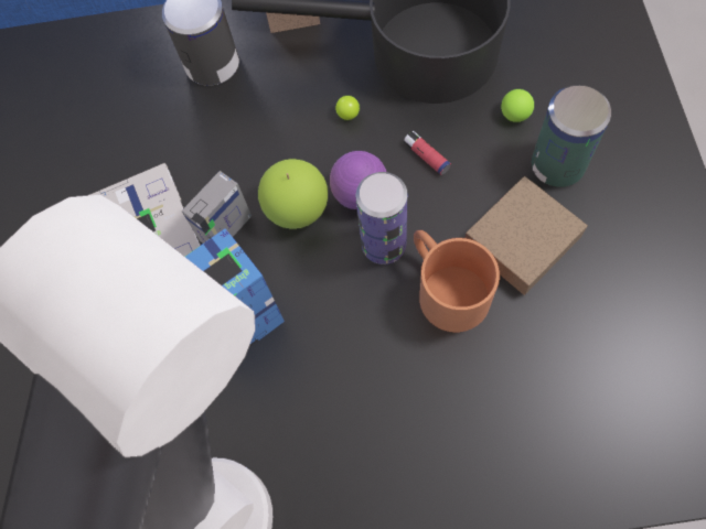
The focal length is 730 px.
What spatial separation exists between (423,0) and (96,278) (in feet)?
2.598

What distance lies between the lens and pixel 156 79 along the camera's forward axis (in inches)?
38.54

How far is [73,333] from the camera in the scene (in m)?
0.314

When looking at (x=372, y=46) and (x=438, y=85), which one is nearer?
(x=438, y=85)

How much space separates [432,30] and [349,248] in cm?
33.6

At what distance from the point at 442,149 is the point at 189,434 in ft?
1.910

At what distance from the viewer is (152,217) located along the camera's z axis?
0.890 meters

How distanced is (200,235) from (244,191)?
0.093m

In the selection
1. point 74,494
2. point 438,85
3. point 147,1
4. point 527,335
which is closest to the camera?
point 74,494

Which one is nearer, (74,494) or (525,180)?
(74,494)

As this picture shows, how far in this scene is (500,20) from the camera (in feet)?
3.035

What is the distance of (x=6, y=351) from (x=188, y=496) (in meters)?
0.450

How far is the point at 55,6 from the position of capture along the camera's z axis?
128.1 cm

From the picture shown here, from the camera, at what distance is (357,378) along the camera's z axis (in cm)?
80.8

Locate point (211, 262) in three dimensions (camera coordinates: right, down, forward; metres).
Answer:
(-0.139, -0.002, 0.710)

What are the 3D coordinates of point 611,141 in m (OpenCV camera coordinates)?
(0.322, -0.153, 0.902)

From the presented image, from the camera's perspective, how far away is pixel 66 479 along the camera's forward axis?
1.090 ft

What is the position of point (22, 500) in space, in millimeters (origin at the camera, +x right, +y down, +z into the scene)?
(-155, 111, 340)

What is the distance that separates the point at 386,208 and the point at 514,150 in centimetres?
25.3

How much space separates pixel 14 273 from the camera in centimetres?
32.5

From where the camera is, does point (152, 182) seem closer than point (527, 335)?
No

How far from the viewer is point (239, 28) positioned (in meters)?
1.004

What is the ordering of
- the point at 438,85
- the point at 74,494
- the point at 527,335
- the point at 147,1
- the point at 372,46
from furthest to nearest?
the point at 147,1 → the point at 372,46 → the point at 438,85 → the point at 527,335 → the point at 74,494
